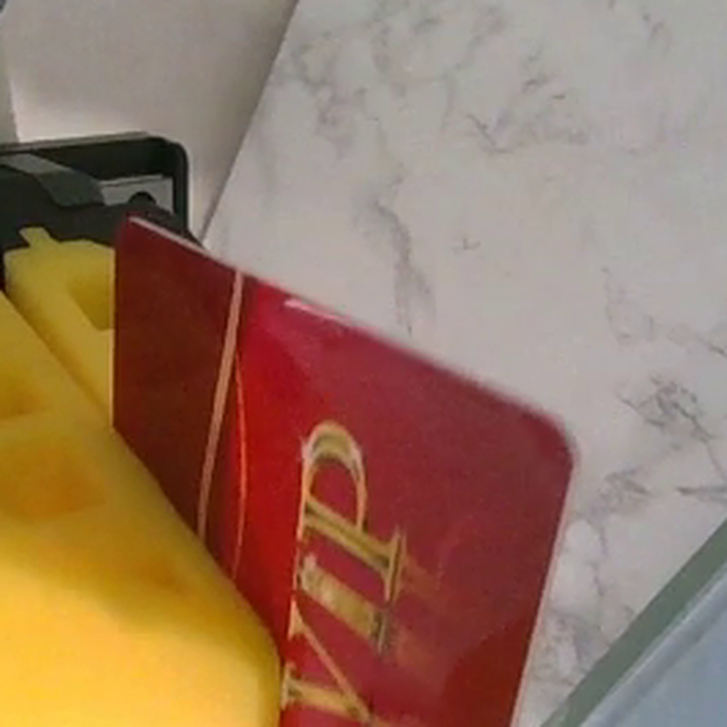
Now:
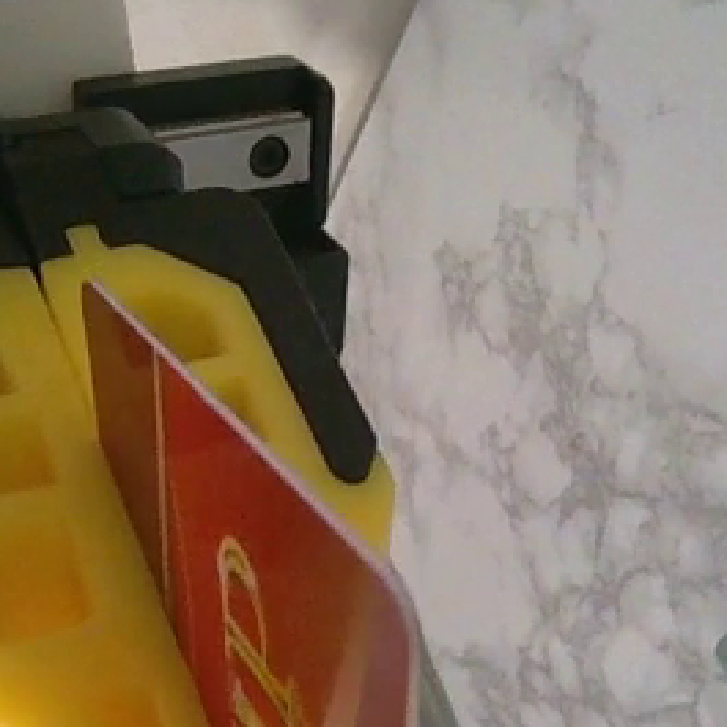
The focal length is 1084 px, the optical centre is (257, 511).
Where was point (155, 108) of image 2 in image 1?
moved
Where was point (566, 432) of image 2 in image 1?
hidden
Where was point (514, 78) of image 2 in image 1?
[337, 207]
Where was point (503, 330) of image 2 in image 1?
hidden
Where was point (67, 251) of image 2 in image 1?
moved
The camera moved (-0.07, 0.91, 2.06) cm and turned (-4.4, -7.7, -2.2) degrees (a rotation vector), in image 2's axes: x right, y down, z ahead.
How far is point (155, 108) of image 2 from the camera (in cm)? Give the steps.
Same point in image 1: it moved, so can't triangulate
Estimated depth: about 14.1 cm
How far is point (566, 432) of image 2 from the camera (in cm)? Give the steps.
Same point in image 1: hidden, so can't triangulate
Estimated depth: about 38.6 cm
